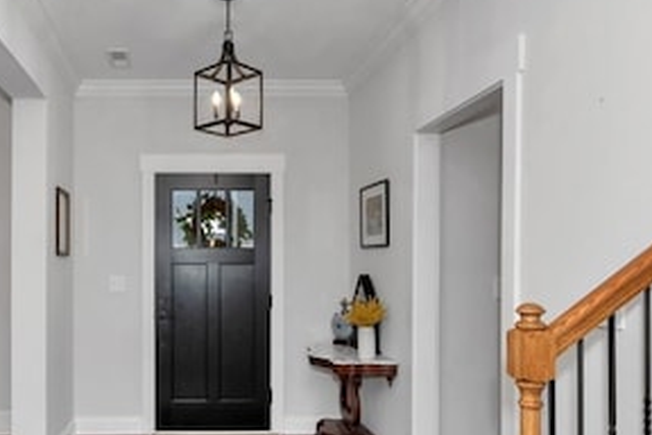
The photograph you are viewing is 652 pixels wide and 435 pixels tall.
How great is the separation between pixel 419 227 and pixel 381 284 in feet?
2.57

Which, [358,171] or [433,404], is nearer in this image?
[433,404]

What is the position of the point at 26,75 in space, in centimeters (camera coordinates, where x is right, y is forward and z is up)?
(-158, 397, 75)

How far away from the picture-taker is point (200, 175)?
18.5ft

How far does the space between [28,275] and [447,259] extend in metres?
2.44

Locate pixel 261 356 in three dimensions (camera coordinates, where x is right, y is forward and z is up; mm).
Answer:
(-484, 5605, -1031)

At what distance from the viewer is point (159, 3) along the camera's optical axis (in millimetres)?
4012

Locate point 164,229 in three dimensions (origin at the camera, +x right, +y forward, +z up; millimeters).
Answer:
(-1196, 5567, -93)

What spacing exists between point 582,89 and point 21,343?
3.31 metres

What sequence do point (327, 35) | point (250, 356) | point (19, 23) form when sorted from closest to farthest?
point (19, 23) → point (327, 35) → point (250, 356)

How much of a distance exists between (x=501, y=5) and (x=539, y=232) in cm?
96

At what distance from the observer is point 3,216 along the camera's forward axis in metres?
5.40

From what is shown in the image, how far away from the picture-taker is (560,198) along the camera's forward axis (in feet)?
8.87

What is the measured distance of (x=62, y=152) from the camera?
16.6 ft

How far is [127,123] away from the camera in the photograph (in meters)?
5.58

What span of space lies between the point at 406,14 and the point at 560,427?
96.9 inches

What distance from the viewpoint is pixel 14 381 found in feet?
14.2

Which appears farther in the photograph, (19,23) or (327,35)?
(327,35)

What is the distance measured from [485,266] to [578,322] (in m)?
2.78

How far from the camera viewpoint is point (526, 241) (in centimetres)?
294

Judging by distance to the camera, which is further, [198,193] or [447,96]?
[198,193]

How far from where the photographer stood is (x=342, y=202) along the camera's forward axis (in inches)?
228

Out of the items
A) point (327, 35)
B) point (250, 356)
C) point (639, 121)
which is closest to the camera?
point (639, 121)
